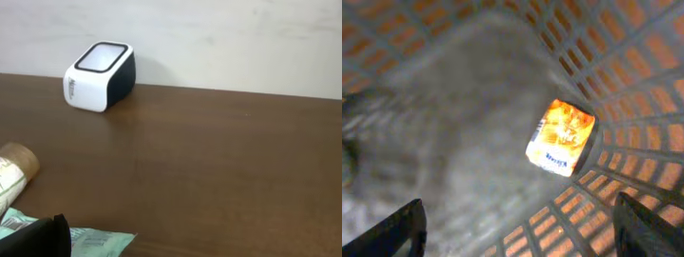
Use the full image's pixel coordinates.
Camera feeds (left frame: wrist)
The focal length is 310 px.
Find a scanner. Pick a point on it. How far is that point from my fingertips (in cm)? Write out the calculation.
Where the fingertips would meet: at (211, 238), depth ~ 9.5 cm
Scanner: at (102, 75), depth ~ 51.6 cm
Ahead = object depth - fingertip depth = 51.6 - 9.5 = 42.1 cm
Right of the fingertips ~ -18.4 cm
Down from the fingertips ~ -11.7 cm
Total distance = sqrt(ahead**2 + right**2 + down**2) = sqrt(42.1**2 + (-18.4)**2 + (-11.7)**2) = 47.4 cm
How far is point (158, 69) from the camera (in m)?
0.633
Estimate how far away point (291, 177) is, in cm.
39.4
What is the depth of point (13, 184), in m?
0.327
